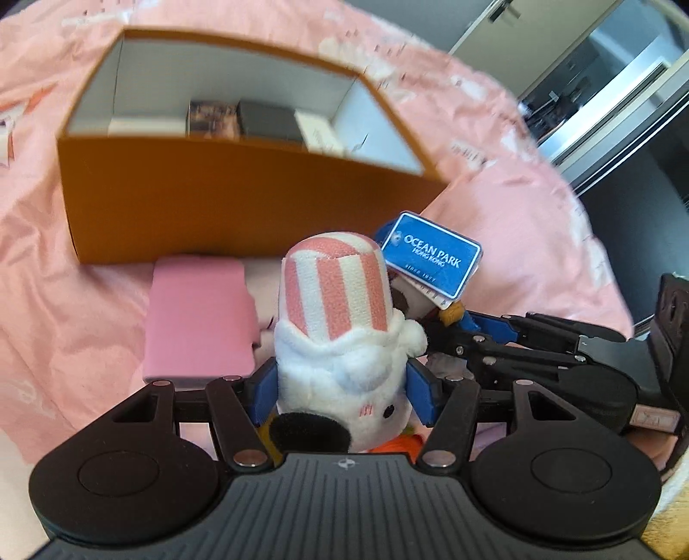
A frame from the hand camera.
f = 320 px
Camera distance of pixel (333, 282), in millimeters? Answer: 124 mm
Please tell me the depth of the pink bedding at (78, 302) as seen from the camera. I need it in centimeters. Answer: 17.2 cm
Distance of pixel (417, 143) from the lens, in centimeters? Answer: 28.9 cm
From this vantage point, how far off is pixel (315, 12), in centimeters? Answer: 44.1 cm
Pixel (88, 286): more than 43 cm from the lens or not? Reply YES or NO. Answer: NO
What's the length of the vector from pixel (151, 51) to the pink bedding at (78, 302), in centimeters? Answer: 25.6 cm
